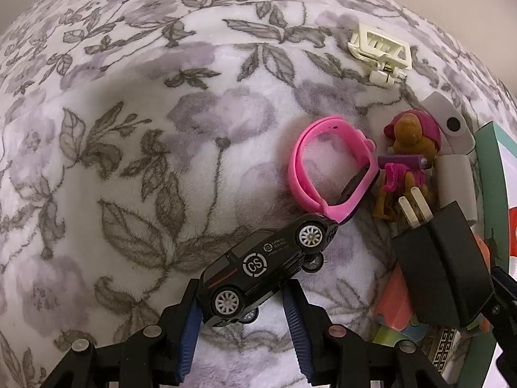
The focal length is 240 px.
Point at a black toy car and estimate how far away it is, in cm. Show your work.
Pixel: (247, 274)
Edges: (203, 315), (327, 218)
Span in pixels = √((327 - 203)² + (315 - 218)²) = 157 px
True span ≈ 6.9 cm
Depth = focal length · true span / span in pixels = 240 · 6.9 / 157 = 10.5 cm
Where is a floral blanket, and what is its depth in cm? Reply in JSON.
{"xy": [120, 138], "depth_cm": 13.7}
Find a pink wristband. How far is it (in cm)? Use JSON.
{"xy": [362, 148], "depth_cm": 12.7}
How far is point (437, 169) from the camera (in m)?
0.112
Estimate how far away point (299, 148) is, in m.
0.126
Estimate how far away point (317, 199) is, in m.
0.118
